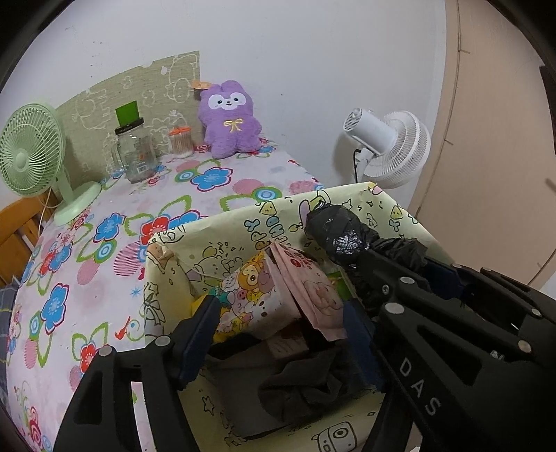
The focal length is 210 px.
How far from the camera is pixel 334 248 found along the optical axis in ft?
0.442

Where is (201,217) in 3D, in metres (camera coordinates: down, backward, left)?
(-0.039, -0.303, 0.118)

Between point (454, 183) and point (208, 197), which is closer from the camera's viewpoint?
point (208, 197)

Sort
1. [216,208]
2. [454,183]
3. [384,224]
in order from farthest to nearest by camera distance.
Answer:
1. [454,183]
2. [216,208]
3. [384,224]

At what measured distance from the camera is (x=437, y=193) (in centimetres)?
89.6

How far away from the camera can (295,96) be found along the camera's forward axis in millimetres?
544

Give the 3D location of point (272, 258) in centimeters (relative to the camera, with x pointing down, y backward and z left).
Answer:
(1.0, -14.1, 0.5)

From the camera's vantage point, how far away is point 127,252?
254mm

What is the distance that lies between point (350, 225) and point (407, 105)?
933 millimetres

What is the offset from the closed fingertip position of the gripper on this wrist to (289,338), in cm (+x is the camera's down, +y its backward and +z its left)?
(2.8, -0.1, -0.6)

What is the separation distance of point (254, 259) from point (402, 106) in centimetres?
95.2

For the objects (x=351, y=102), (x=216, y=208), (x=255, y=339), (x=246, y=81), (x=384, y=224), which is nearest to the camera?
(x=255, y=339)

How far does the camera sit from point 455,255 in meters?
0.862

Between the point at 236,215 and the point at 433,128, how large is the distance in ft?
3.828

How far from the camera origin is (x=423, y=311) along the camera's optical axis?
63 mm

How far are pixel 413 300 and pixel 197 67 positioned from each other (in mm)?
631

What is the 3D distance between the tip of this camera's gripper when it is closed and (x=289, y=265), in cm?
2.4

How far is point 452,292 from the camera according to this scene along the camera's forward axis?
89 millimetres

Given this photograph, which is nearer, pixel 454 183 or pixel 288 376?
pixel 288 376

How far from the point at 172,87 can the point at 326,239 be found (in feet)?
1.872

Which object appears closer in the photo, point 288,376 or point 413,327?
point 413,327

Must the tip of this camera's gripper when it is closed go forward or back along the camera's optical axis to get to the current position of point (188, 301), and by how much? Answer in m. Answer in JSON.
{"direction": "forward", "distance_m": 0.019}

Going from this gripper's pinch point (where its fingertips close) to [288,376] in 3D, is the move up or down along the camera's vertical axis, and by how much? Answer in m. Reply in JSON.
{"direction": "down", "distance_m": 0.038}

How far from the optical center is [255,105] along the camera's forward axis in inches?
20.62

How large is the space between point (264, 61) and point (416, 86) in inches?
26.60

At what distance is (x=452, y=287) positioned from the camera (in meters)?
0.089

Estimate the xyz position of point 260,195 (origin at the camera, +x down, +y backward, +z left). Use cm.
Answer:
(-7.6, -33.8, 3.2)
